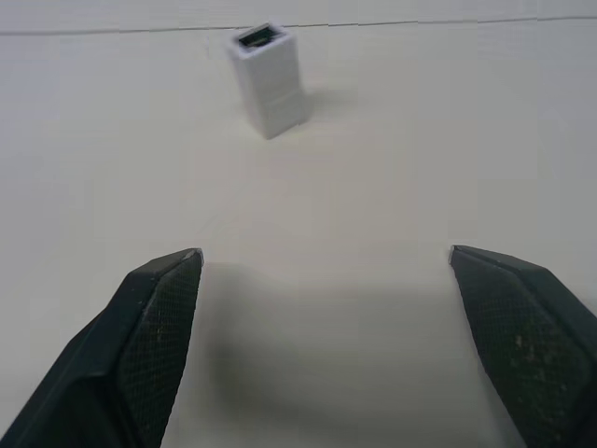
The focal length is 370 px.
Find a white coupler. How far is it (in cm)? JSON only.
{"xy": [269, 77], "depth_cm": 11.9}
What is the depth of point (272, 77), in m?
0.120
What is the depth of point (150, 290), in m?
0.069
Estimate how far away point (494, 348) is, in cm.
7.7
